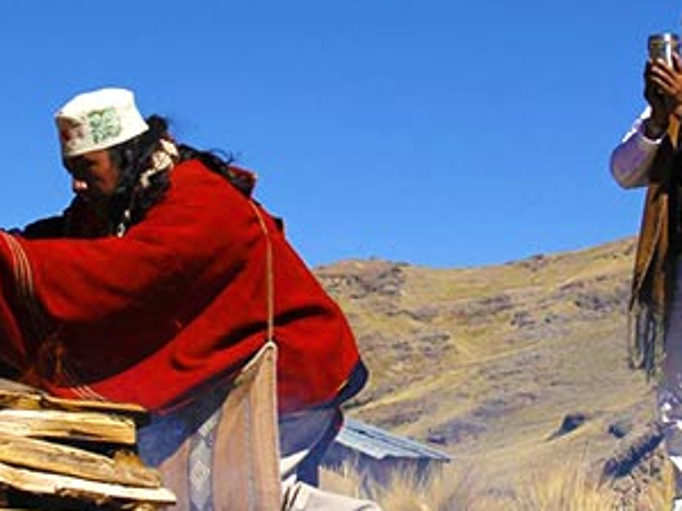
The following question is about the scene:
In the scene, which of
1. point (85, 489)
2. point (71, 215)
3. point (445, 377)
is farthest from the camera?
point (445, 377)

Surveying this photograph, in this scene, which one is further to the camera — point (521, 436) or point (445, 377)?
point (445, 377)

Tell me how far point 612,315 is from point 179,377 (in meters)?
40.7

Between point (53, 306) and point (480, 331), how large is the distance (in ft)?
154

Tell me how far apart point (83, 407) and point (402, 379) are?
137ft

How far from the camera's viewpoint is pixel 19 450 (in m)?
6.09

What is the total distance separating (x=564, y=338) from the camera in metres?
45.9

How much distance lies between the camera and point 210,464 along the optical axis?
682 cm

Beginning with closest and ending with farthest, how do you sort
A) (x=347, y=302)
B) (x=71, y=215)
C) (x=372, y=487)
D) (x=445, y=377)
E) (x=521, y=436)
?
(x=71, y=215)
(x=372, y=487)
(x=521, y=436)
(x=445, y=377)
(x=347, y=302)

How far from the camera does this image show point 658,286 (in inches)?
321

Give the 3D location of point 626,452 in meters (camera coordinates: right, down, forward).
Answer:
(4.01, 2.77, 26.51)

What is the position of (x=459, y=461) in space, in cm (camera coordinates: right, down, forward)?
(200, 346, 3185)

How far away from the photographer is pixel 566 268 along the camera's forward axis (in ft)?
202

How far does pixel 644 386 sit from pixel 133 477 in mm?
29617

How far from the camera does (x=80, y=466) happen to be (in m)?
6.20

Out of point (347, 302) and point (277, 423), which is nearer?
point (277, 423)

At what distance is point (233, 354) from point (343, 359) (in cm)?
55

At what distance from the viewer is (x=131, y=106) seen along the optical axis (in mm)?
6996

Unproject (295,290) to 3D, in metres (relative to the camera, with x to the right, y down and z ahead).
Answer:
(-0.17, 0.13, 7.00)

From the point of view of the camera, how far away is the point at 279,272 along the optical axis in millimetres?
6958

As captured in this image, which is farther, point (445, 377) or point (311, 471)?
point (445, 377)

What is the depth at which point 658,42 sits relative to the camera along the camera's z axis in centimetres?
795

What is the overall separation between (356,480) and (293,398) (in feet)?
35.4
